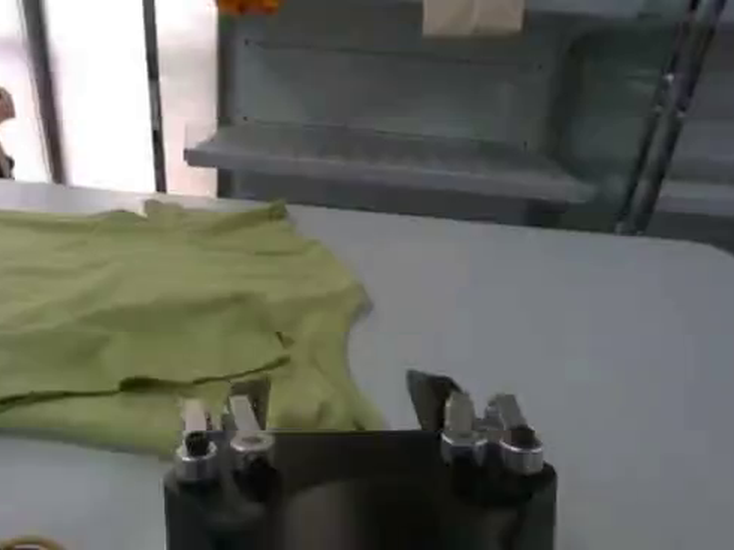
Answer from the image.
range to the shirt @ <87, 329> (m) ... 0.30
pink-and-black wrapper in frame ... No.
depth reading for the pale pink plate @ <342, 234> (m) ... Not in view.
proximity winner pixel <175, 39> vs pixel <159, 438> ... pixel <159, 438>
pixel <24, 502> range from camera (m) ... 0.19
